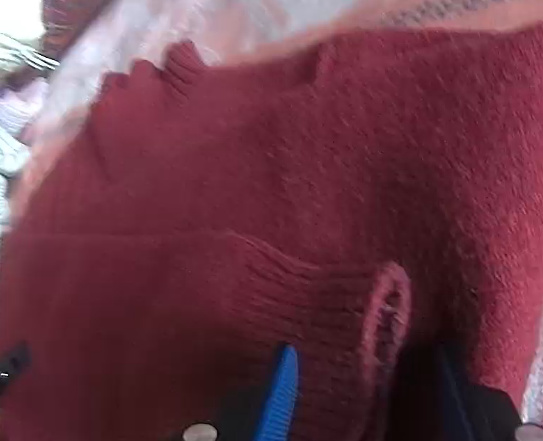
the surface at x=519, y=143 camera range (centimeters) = 11.2
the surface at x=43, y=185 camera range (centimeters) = 37.8
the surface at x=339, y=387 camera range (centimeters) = 12.2
